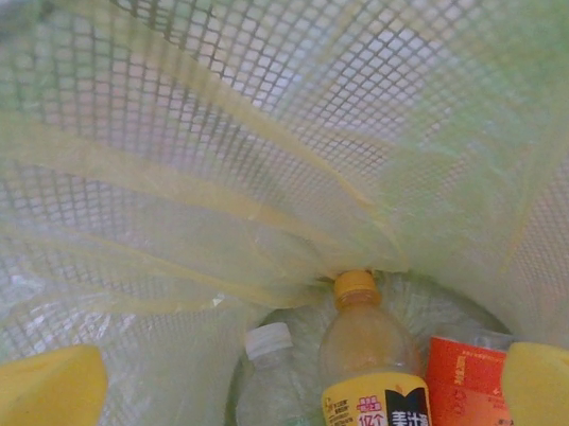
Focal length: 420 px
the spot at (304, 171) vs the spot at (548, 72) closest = spot at (548, 72)
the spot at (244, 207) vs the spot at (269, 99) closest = spot at (269, 99)
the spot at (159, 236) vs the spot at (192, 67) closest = spot at (192, 67)
